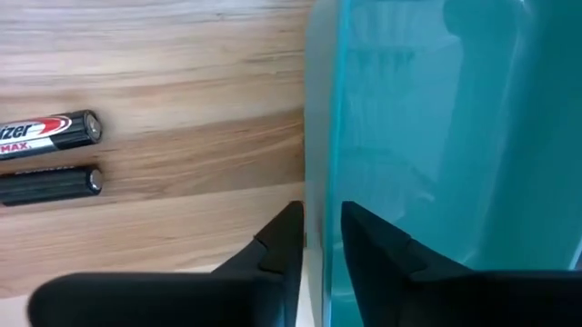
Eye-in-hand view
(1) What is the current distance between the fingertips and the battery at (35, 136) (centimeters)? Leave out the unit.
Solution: 11.6
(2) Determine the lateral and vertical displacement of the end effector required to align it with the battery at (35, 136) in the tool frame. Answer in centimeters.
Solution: 11.2 left, 2.8 up
